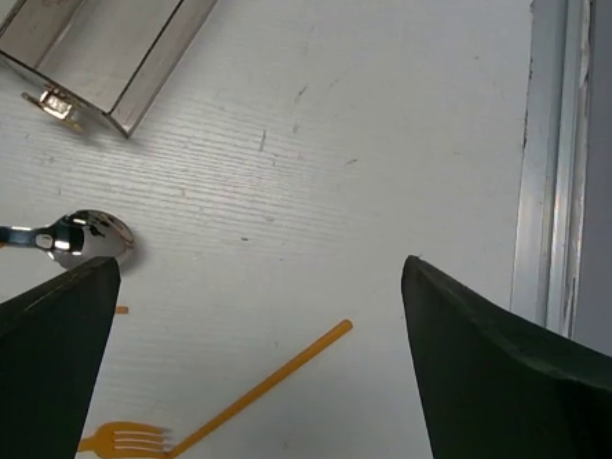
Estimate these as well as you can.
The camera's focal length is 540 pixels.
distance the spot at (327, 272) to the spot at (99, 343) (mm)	246
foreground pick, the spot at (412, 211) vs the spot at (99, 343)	spot at (99, 343)
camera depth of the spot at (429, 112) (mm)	389
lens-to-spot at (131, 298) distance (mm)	354
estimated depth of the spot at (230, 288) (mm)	363
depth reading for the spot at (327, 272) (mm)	373
